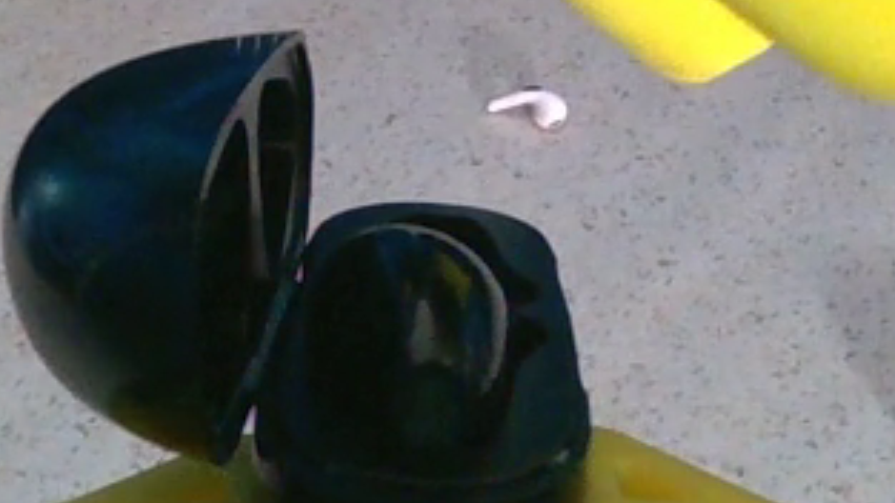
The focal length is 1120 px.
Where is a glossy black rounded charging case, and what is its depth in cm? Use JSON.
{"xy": [396, 352], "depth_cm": 6.3}
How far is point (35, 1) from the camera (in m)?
0.535
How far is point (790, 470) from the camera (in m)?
0.331
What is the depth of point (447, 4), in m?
0.539
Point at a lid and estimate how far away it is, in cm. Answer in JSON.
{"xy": [161, 181], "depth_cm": 6.5}
